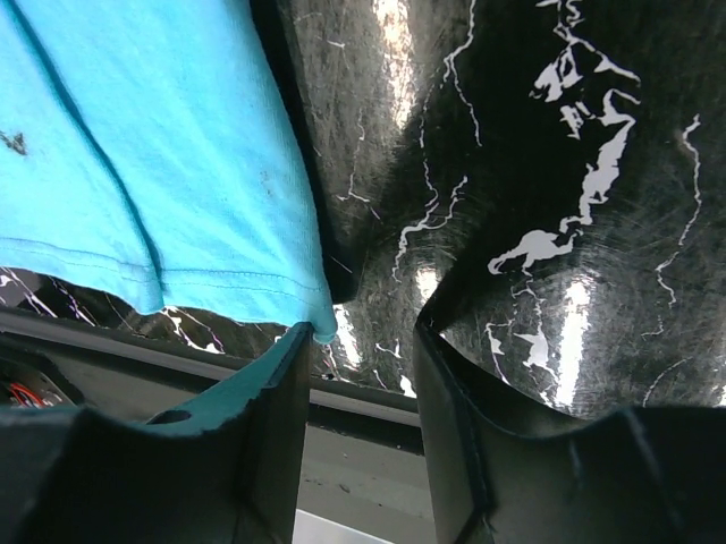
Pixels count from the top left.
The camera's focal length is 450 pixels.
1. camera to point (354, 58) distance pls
Approximately 9.9 centimetres.
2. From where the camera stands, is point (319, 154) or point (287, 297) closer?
It looks like point (319, 154) is nearer.
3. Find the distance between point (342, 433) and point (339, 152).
That's roughly 15.0 centimetres.
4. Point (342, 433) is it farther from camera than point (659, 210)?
Yes
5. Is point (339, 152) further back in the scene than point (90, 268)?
No
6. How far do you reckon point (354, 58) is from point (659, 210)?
Best guess: 7.5 centimetres.
